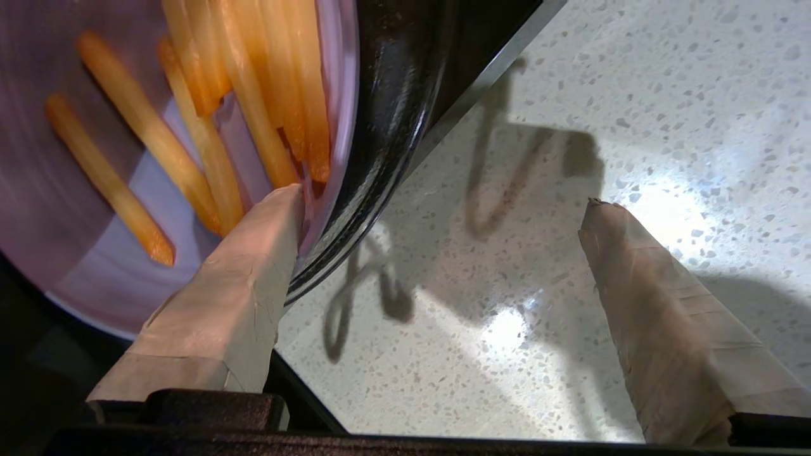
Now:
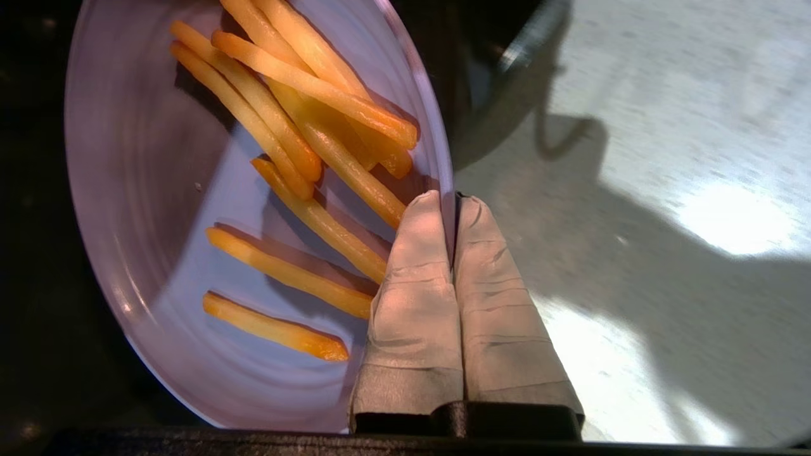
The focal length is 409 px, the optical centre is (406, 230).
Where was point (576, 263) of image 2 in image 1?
[591, 289]
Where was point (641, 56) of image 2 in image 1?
[715, 21]
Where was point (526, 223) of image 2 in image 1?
[531, 234]
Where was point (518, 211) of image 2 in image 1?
[522, 218]
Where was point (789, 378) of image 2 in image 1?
out of view
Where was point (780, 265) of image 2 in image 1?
out of view
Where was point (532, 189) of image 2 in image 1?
[544, 190]
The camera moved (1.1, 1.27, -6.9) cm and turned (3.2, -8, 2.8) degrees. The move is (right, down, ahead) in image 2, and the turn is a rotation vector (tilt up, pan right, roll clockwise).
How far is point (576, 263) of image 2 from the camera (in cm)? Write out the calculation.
Same point in image 1: (591, 289)
Lens distortion: small
Corrected for the turn = (591, 289) rotated by (-3.2, 8, -2.8) degrees = (671, 307)
Disparity in x = 671 - 576 = 95 px
Pixels from centre = 671 - 406 = 265 px
Depth = (focal length * move right - pixels from centre * move ahead) / disparity = (409 * 1.1 - 265 * (-6.9)) / 95 = (449.9 - (-1828.5)) / 95 = 2278.4 / 95 = 24.0 cm
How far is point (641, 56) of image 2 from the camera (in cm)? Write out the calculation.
Same point in image 1: (715, 21)
Lens distortion: small
Corrected for the turn = (715, 21) rotated by (-3.2, 8, -2.8) degrees = (793, 8)
Disparity in x = 793 - 641 = 152 px
Pixels from centre = 793 - 406 = 387 px
Depth = (focal length * move right - pixels from centre * move ahead) / disparity = (409 * 1.1 - 387 * (-6.9)) / 152 = (449.9 - (-2670.3)) / 152 = 3120.2 / 152 = 20.5 cm
